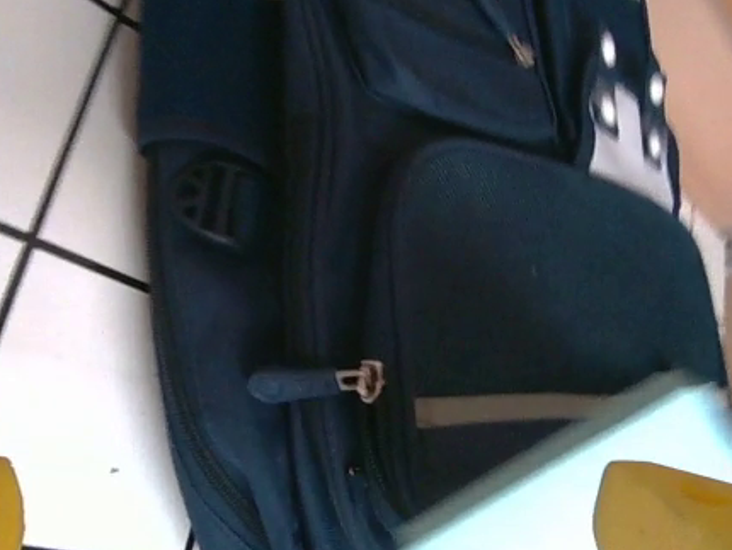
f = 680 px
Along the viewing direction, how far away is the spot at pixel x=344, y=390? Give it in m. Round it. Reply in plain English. The camera is separated from the spot at pixel x=344, y=390 by 0.22 m.
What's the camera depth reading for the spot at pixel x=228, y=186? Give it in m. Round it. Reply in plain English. In camera coordinates, the spot at pixel x=228, y=186 has a depth of 0.24 m.
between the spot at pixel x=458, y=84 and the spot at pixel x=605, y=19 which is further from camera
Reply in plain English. Of the spot at pixel x=458, y=84 and the spot at pixel x=605, y=19, the one farther from the camera is the spot at pixel x=605, y=19.
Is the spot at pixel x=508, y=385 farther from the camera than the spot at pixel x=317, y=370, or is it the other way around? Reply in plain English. Out of the spot at pixel x=508, y=385 and the spot at pixel x=317, y=370, the one further from the camera is the spot at pixel x=508, y=385.
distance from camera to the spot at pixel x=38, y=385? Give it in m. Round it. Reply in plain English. The spot at pixel x=38, y=385 has a depth from the camera of 0.22 m.
